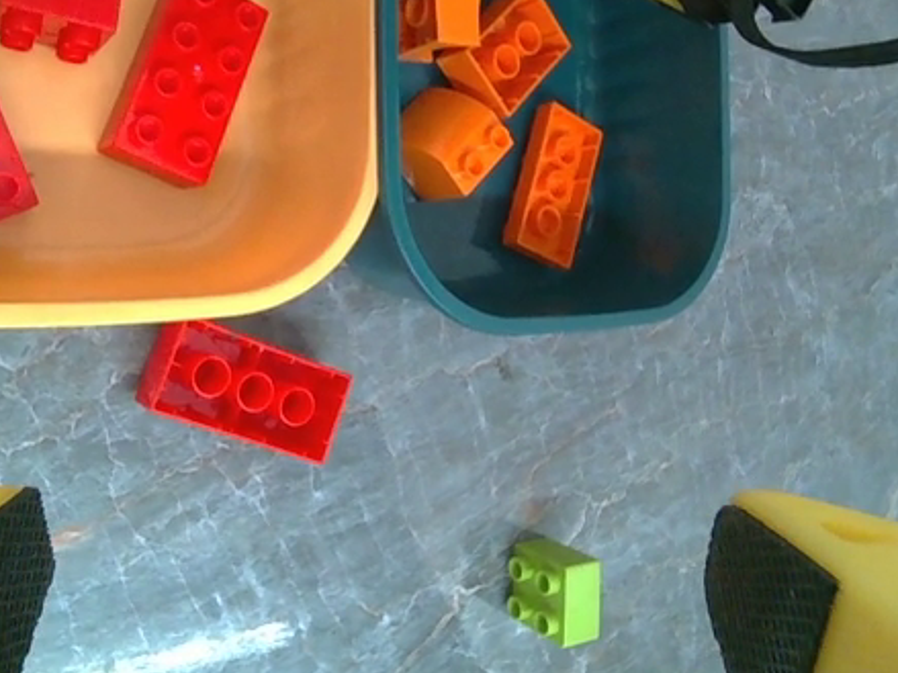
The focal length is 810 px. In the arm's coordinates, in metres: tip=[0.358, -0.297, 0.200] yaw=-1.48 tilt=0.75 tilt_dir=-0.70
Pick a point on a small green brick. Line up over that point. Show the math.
Small green brick: pixel (553, 600)
Where the gripper would land: (55, 371)
Offset right in the picture ≈ 0.182 m
Offset up in the picture ≈ -0.101 m
Picture right, in the arm's axes = (cos(yaw), sin(yaw)) = (cos(-1.48), sin(-1.48)) = (0.091, -0.996)
Picture up, in the arm's axes = (-sin(yaw), cos(yaw)) = (0.996, 0.091)
Move = offset right × picture right + offset up × picture up = 0.182 × (0.091, -0.996) + (-0.101) × (0.996, 0.091) = (-0.084, -0.190) m
Target = tip + move = (0.358, -0.297) + (-0.084, -0.190) = (0.274, -0.487) m
Distance to move = √((-0.084)² + (-0.190)²) = 0.208 m
Lined up before moving (within 0.02 m)? 0.208 ≥ 0.02, so no
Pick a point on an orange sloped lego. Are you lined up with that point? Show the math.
Orange sloped lego: pixel (522, 48)
Where the gripper would land: (55, 371)
Offset right in the picture ≈ 0.171 m
Offset up in the picture ≈ 0.118 m
Picture right, in the arm's axes = (cos(yaw), sin(yaw)) = (cos(-1.48), sin(-1.48)) = (0.091, -0.996)
Picture up, in the arm's axes = (-sin(yaw), cos(yaw)) = (0.996, 0.091)
Move = offset right × picture right + offset up × picture up = 0.171 × (0.091, -0.996) + 0.118 × (0.996, 0.091) = (0.133, -0.160) m
Target = tip + move = (0.358, -0.297) + (0.133, -0.160) = (0.491, -0.457) m
Distance to move = √(0.133² + (-0.160)²) = 0.208 m
Lined up (within 0.02 m)? 0.208 ≥ 0.02, so no
